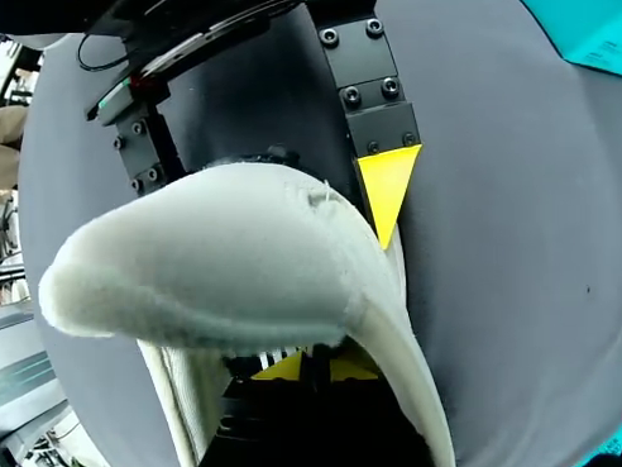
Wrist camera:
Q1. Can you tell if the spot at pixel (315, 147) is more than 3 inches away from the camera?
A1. yep

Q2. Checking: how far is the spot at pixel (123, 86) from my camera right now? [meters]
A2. It's 0.074 meters away.

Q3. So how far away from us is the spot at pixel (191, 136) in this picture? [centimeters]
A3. 14.4 centimeters or so.

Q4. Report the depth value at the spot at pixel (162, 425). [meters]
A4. That's 0.163 meters.

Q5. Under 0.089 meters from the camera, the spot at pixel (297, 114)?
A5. nope

